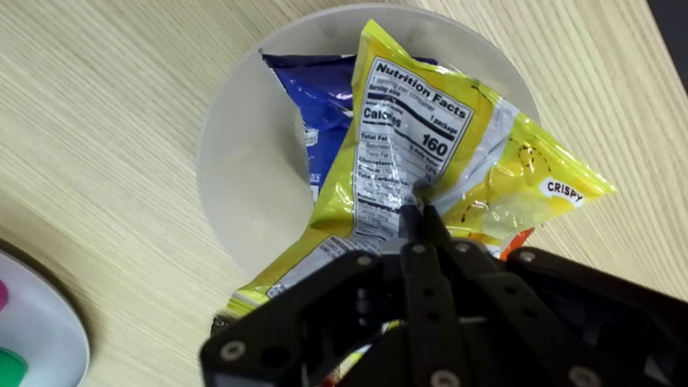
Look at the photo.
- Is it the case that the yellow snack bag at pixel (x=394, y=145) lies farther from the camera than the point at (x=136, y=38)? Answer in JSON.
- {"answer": false}
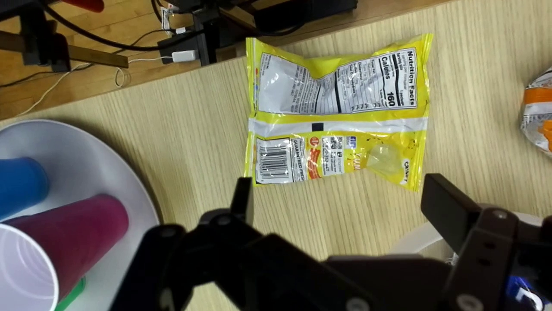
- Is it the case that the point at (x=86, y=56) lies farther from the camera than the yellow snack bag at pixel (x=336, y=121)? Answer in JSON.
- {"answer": true}
